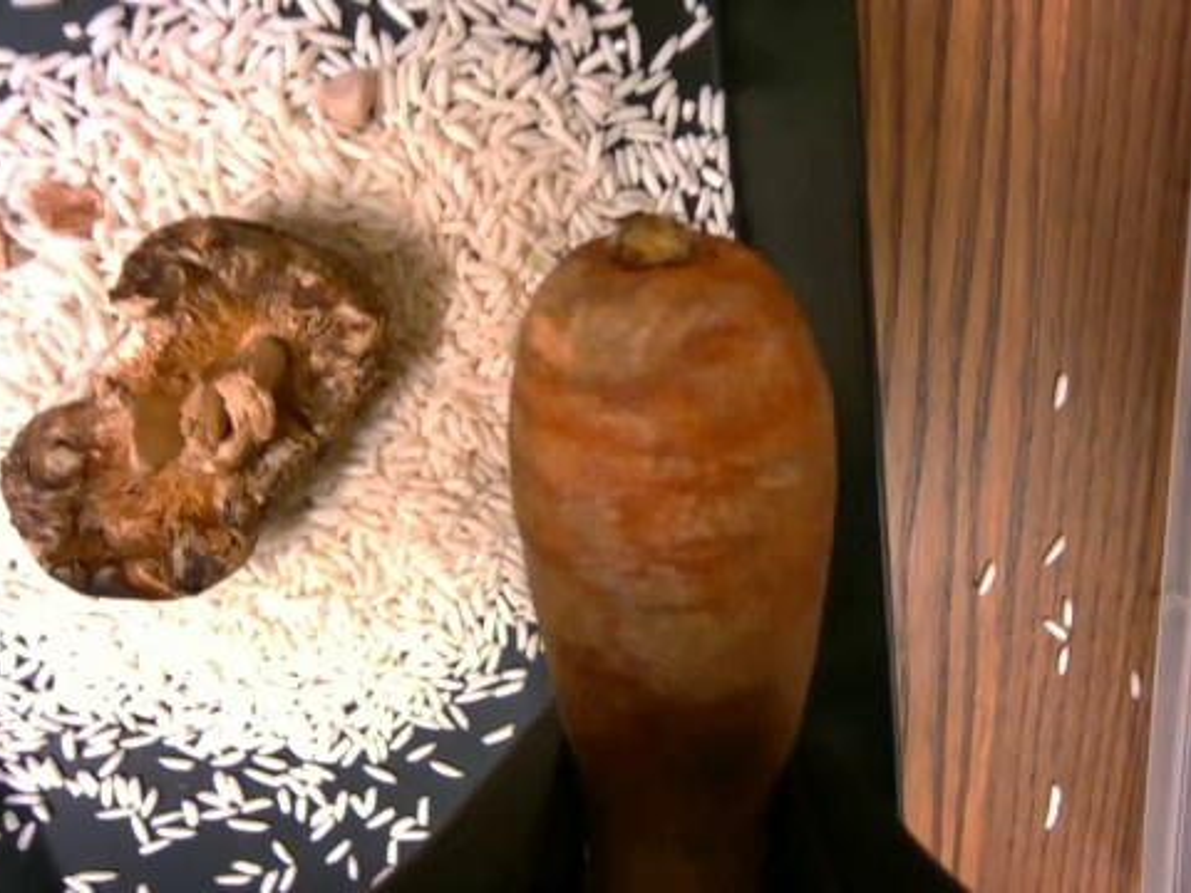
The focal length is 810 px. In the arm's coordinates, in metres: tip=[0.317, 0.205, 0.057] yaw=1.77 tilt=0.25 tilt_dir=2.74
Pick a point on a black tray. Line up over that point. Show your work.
Black tray: pixel (782, 60)
Going straight down, the gripper lands at: (670, 734)
Offset right in the image ≈ 0.027 m
Offset up in the image ≈ 0.086 m
Image right, in the arm's axes = (cos(yaw), sin(yaw)) = (cos(1.77), sin(1.77)) = (-0.198, 0.980)
Image up, in the arm's axes = (-sin(yaw), cos(yaw)) = (-0.980, -0.198)
Move = offset right * image right + offset up * image up = 0.027 * (-0.198, 0.980) + 0.086 * (-0.980, -0.198) = (-0.090, 0.009) m
Target = tip + move = (0.317, 0.205) + (-0.090, 0.009) = (0.227, 0.214) m
Distance to move = sqrt((-0.090)^2 + 0.009^2) = 0.090 m
Lined up before the move (within 0.02 m)? 0.090 >= 0.02, so no
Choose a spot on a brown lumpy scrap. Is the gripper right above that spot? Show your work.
Brown lumpy scrap: pixel (155, 467)
Going straight down, the gripper lands at: (670, 734)
Offset right in the image ≈ -0.074 m
Offset up in the image ≈ 0.023 m
Image right, in the arm's axes = (cos(yaw), sin(yaw)) = (cos(1.77), sin(1.77)) = (-0.198, 0.980)
Image up, in the arm's axes = (-sin(yaw), cos(yaw)) = (-0.980, -0.198)
Move = offset right * image right + offset up * image up = -0.074 * (-0.198, 0.980) + 0.023 * (-0.980, -0.198) = (-0.008, -0.077) m
Target = tip + move = (0.317, 0.205) + (-0.008, -0.077) = (0.309, 0.128) m
Distance to move = sqrt((-0.008)^2 + (-0.077)^2) = 0.077 m
Lined up (within 0.02 m)? 0.077 >= 0.02, so no
